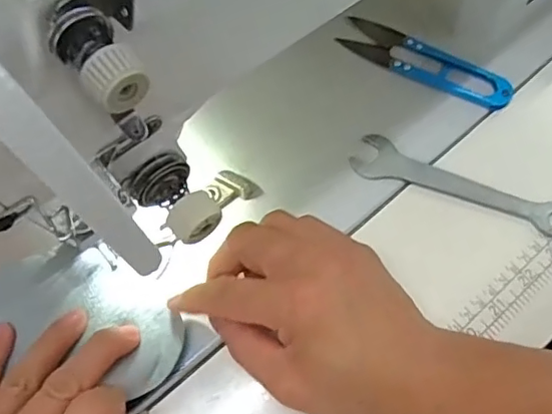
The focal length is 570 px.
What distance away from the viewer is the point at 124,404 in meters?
0.291

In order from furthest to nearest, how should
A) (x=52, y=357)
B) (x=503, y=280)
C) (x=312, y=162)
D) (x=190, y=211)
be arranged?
(x=312, y=162) > (x=503, y=280) > (x=52, y=357) > (x=190, y=211)

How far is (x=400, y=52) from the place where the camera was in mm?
382

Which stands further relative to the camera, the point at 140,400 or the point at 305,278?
the point at 140,400

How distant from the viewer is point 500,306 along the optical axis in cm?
32.1

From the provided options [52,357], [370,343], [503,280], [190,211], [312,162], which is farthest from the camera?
[312,162]

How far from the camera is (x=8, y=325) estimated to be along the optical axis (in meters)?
0.315

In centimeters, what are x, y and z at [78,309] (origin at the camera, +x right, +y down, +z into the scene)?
(-10.8, 5.6, 31.6)

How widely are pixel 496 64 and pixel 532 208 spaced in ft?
0.370

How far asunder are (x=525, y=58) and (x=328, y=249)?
0.219m

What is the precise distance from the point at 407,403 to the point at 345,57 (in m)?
0.230

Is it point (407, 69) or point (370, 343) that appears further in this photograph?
point (407, 69)

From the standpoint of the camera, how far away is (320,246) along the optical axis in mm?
285

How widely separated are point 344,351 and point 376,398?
28 millimetres

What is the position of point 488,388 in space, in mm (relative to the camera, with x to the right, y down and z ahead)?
(97, 83, 254)

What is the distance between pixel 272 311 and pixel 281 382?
0.039 meters

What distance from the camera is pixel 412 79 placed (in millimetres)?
371

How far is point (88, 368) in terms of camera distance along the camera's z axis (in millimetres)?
281

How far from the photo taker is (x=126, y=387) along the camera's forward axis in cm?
29.9

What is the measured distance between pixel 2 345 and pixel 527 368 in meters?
0.269

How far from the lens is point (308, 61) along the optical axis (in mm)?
387

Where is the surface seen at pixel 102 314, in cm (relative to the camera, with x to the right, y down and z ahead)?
(-9.5, 5.9, 31.6)

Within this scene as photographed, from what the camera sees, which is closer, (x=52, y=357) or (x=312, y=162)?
(x=52, y=357)
